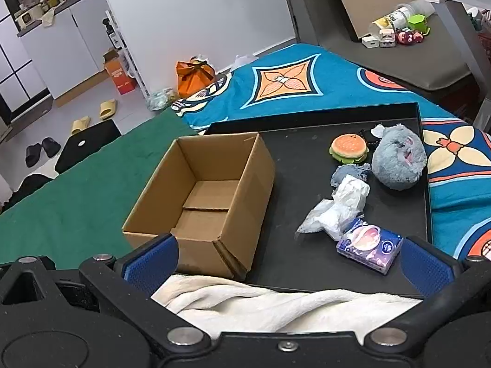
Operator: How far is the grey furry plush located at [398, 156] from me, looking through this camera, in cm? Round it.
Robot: 46 cm
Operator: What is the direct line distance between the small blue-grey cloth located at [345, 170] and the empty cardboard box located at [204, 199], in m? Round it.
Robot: 0.24 m
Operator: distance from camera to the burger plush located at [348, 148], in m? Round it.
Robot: 0.54 m
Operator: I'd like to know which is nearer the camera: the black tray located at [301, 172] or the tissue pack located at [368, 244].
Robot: The tissue pack
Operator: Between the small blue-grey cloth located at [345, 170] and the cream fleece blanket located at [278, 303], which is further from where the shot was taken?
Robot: The small blue-grey cloth
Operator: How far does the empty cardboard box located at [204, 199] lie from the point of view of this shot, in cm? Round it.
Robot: 57 cm
